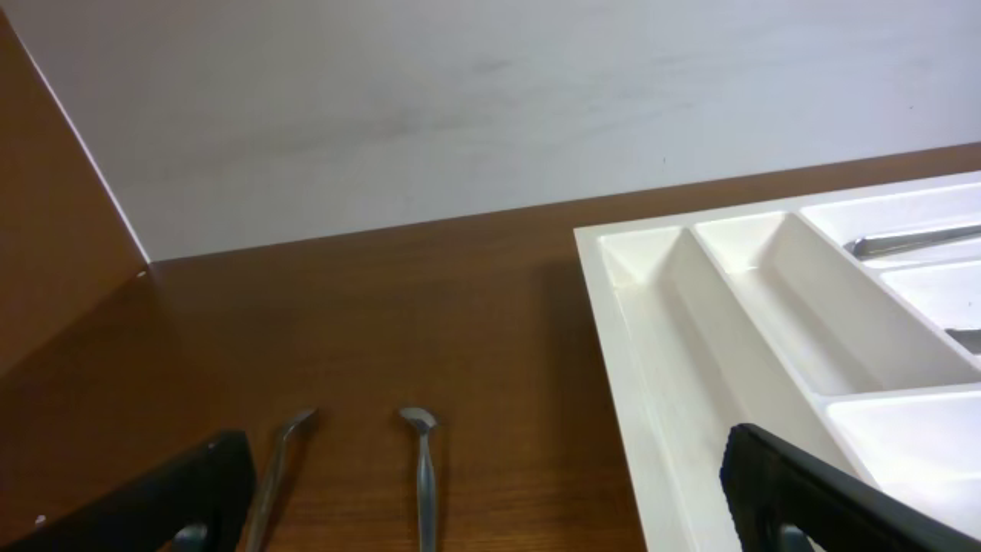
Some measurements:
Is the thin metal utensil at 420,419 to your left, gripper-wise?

yes

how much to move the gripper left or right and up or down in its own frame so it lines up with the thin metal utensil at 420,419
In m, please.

left: 0.05, down: 0.16

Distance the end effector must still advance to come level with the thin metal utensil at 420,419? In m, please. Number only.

0.19

